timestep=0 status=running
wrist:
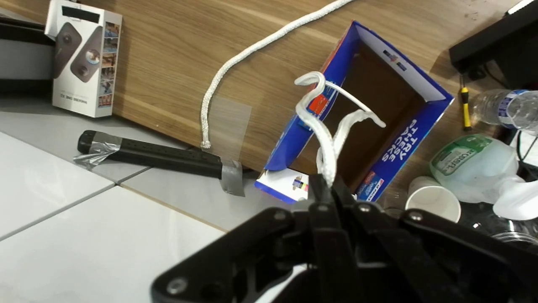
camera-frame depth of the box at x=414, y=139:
43 centimetres
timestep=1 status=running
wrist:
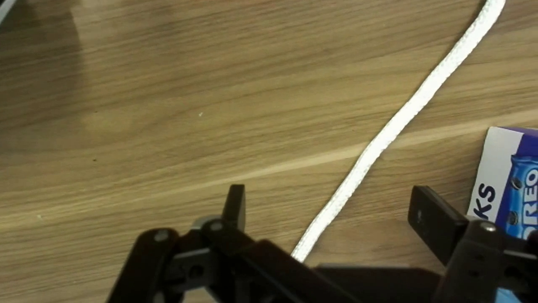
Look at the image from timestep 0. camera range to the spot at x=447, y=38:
58 centimetres
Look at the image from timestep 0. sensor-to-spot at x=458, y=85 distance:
60 centimetres
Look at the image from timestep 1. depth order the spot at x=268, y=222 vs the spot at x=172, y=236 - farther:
the spot at x=268, y=222
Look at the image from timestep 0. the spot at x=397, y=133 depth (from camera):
53 centimetres
